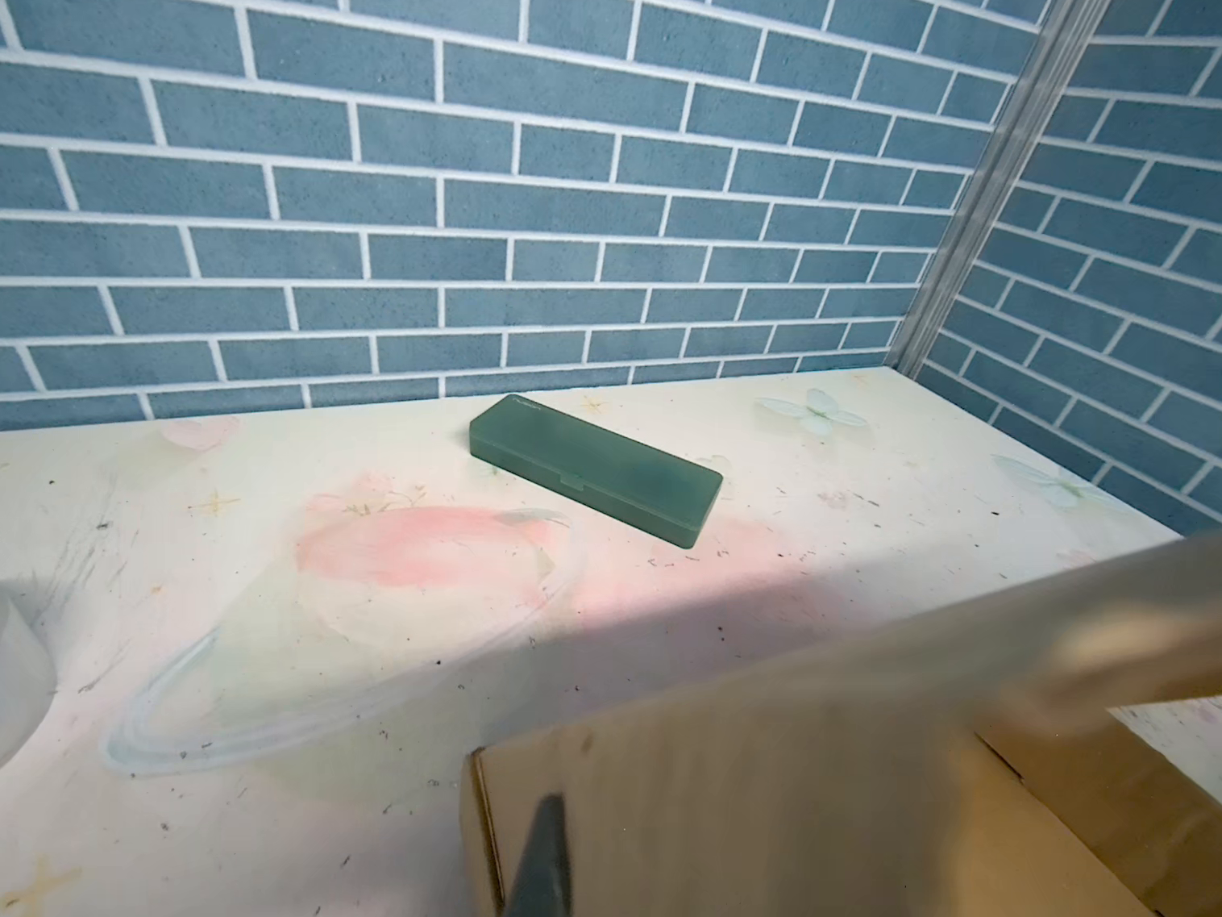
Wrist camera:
How long do you think the green case near <616, 474> is in metres? A rough figure will do. Use a full sentence.
From one end to the other, the green case near <616, 474> is roughly 0.20m.
Estimate the camera's range to the green case near <616, 474>. I need it in metres. A rough figure will do. Use a full sentence.
In this image, the depth of the green case near <616, 474> is roughly 0.41m.
